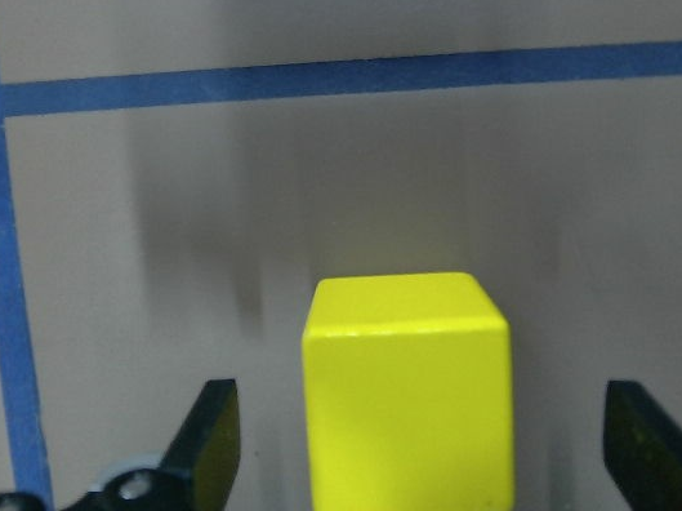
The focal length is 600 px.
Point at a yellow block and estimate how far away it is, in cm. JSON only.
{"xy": [409, 350], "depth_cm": 14.0}
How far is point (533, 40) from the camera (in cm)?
18.0
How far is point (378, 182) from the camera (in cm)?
18.5
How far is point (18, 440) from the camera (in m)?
0.193
